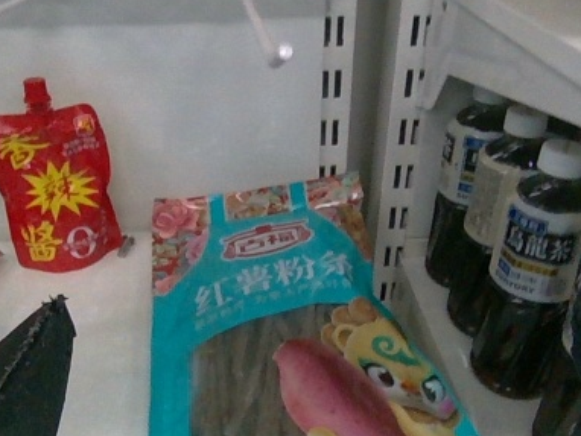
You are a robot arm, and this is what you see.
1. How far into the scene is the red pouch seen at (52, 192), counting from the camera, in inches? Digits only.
20.2
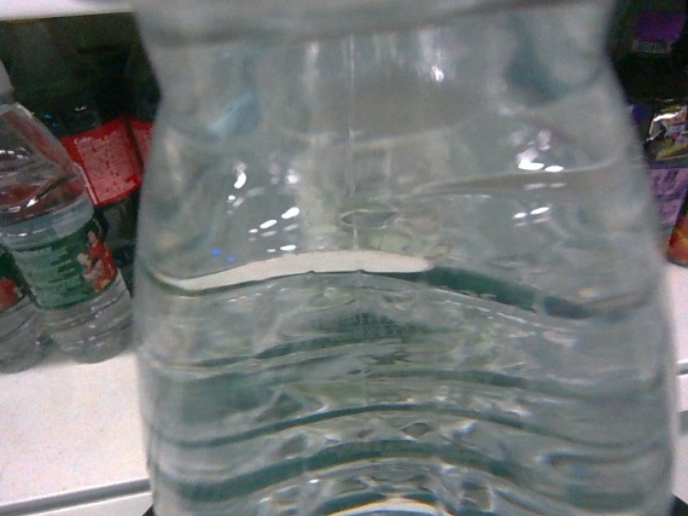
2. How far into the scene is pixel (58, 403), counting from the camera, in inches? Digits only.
13.7
